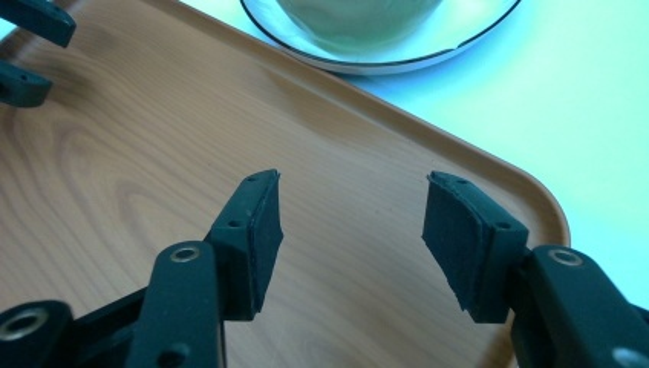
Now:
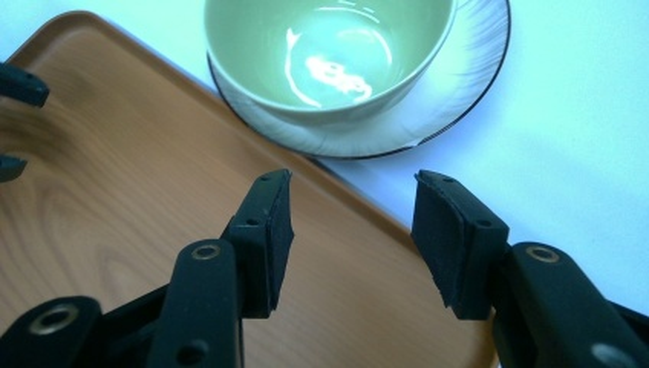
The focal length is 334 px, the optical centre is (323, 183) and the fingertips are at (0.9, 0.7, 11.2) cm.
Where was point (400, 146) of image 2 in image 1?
[439, 49]
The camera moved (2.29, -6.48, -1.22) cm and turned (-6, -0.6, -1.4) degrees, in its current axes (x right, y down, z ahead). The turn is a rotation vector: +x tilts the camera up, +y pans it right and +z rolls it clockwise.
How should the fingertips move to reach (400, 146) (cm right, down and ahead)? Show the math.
In image 1: (439, 49)
Lens distortion: small
With the camera's turn undone = (439, 49) rotated by (6, 0.6, 1.4) degrees = (453, 9)
Parallax in y = 9 - 146 = -137 px
Pixels from centre = 9 - 183 = -174 px
Depth = (focal length * move down - pixels from centre * move ahead) / parallax = (334 * (-6.48) - (-174) * (-1.22)) / (-137) = (-2164.32 - 212.28) / (-137) = -2376.6 / (-137) = 17.3 cm
Right of the camera = (x - centre x) * depth / focal length = (400 - 323) * 17.3 / 334 = 4.0 cm
Down from the camera = (y - centre y) * depth / focal length = (146 - 183) * 17.3 / 334 = -1.9 cm
From the fingertips = (right, down, depth) - fingertips = (4.0, -1.9, 17.3) - (0.9, 0.7, 11.2) = (3.1, -2.6, 6.1) cm
Would the fingertips close on that exact spot? no
